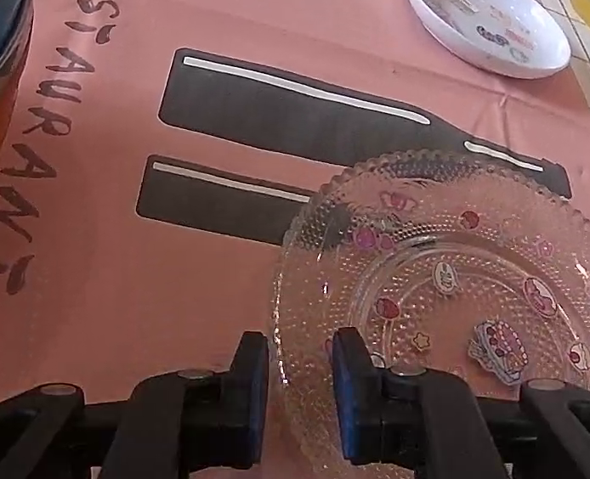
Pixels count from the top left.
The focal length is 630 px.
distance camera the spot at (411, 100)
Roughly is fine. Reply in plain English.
The spot at (411, 100) has a depth from the camera of 25 centimeters.
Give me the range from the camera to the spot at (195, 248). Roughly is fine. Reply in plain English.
Looking through the camera, the spot at (195, 248) is about 18 centimeters away.
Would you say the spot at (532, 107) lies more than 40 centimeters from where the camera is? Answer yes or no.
No
